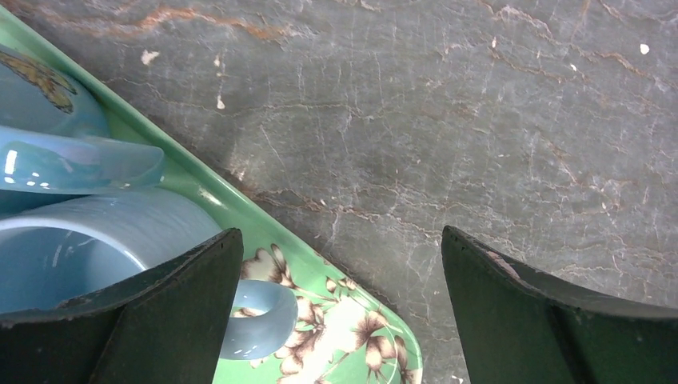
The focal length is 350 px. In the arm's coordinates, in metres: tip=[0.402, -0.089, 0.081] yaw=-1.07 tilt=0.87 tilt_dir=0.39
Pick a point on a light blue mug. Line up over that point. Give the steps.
Light blue mug: at (78, 243)
Where the gripper would land: (326, 220)
Error right in the image ≈ -0.135 m
Error up in the image ≈ -0.008 m
Image right, in the arm's axes = (cos(yaw), sin(yaw)) = (cos(-1.07), sin(-1.07)) = (0.480, -0.877)
Image up, in the arm's axes = (-sin(yaw), cos(yaw)) = (0.877, 0.480)
Move = error right · image right + error up · image up = -0.135 · (0.480, -0.877) + (-0.008) · (0.877, 0.480) = (-0.072, 0.115) m
Target = tip + move = (0.402, -0.089) + (-0.072, 0.115) = (0.330, 0.026) m
Distance to move = √((-0.072)² + 0.115²) = 0.136 m
Lined up before moving (within 0.02 m)? 0.136 ≥ 0.02, so no
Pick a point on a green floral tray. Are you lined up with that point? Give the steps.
Green floral tray: at (352, 344)
Where the gripper would land: (326, 220)
Error right in the image ≈ 0.015 m
Error up in the image ≈ -0.080 m
Image right, in the arm's axes = (cos(yaw), sin(yaw)) = (cos(-1.07), sin(-1.07)) = (0.480, -0.877)
Image up, in the arm's axes = (-sin(yaw), cos(yaw)) = (0.877, 0.480)
Move = error right · image right + error up · image up = 0.015 · (0.480, -0.877) + (-0.080) · (0.877, 0.480) = (-0.063, -0.052) m
Target = tip + move = (0.402, -0.089) + (-0.063, -0.052) = (0.339, -0.141) m
Distance to move = √((-0.063)² + (-0.052)²) = 0.082 m
Lined up (within 0.02 m)? 0.082 ≥ 0.02, so no
